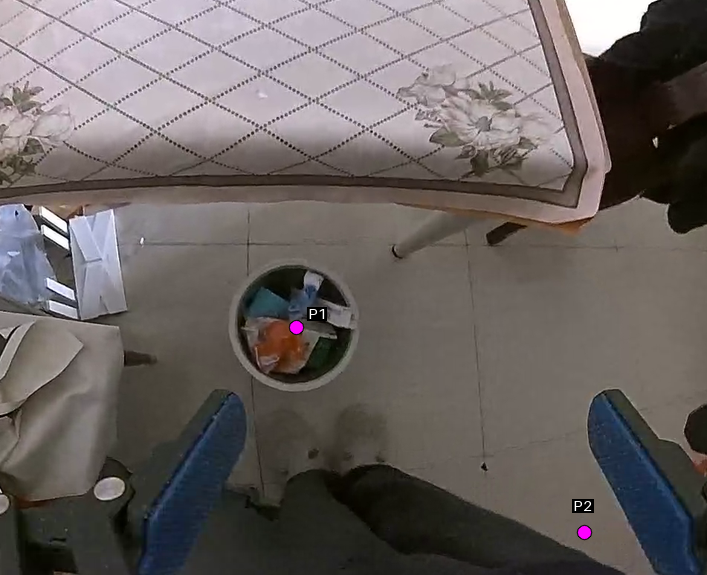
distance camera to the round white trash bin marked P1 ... 85 centimetres
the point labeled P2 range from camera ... 115 centimetres
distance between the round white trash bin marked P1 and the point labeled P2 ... 111 centimetres
